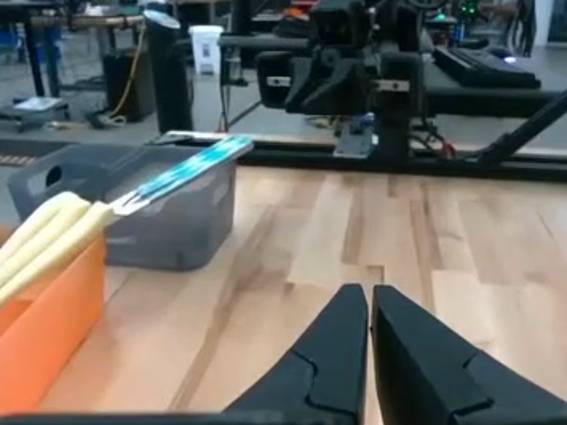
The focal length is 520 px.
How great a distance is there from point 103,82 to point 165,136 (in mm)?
4808

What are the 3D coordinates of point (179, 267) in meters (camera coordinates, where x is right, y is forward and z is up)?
(-0.096, 0.490, -0.051)

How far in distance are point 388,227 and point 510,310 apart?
0.184 metres

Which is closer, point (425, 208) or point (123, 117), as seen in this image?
point (425, 208)

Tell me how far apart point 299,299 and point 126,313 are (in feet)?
0.466

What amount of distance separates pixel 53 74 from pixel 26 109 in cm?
51.2

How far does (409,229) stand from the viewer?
1.864 feet

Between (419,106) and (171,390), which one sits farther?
(419,106)

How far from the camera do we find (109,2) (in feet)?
17.190

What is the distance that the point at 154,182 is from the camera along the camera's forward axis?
0.542 meters

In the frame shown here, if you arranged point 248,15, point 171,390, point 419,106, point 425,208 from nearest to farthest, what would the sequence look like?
point 171,390 → point 419,106 → point 425,208 → point 248,15

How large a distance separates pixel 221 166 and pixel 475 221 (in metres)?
0.297

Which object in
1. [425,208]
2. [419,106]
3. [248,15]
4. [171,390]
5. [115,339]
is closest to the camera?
[171,390]

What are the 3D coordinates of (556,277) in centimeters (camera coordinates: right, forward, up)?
(25.6, 46.4, -6.1)

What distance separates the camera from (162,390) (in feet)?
1.133

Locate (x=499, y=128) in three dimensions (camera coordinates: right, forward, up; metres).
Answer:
(0.451, 1.049, 0.175)

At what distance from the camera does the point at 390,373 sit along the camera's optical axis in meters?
0.085

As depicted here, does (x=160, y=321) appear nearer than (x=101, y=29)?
Yes

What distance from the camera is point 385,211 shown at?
61.8 centimetres

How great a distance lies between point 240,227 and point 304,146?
0.271 m

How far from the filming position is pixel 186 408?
0.331m

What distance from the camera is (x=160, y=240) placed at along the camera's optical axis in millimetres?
485

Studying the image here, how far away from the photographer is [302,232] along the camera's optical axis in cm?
56.9
